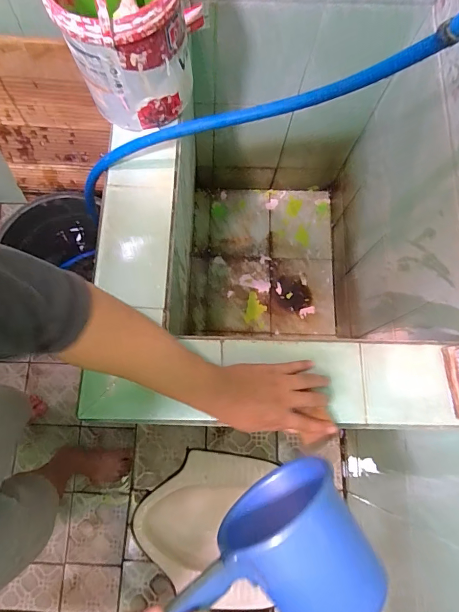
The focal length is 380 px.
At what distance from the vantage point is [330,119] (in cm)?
112.7

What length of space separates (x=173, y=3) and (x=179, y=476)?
106.0cm

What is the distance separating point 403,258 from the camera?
0.854 metres

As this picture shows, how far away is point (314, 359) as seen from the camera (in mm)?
565

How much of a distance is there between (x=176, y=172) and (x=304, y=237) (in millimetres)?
803

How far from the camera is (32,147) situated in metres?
1.038

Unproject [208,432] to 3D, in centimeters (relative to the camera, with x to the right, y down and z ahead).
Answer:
(-6.8, 37.6, 112.3)

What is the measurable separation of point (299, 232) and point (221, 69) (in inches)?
22.43

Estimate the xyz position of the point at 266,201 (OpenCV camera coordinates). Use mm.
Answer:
(124, -363, 1383)

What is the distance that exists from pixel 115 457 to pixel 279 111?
113.8 centimetres

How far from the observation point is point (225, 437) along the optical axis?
1118 millimetres

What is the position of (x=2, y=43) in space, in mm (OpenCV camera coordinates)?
(-481, -551, 795)

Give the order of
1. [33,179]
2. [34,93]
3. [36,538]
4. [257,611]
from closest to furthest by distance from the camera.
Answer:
1. [36,538]
2. [34,93]
3. [257,611]
4. [33,179]

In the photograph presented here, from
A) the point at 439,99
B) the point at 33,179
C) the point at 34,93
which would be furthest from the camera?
the point at 33,179

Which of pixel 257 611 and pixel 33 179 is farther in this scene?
pixel 33 179

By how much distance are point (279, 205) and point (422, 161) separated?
58.0cm

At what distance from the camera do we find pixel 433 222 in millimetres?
759

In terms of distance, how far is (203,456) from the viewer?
1106 mm

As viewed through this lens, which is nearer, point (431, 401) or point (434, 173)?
point (431, 401)

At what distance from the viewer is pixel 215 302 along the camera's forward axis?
127.3cm

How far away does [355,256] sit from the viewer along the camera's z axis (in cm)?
116.5

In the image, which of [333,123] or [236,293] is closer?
[333,123]

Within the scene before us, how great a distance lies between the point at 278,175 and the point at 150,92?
0.819 m
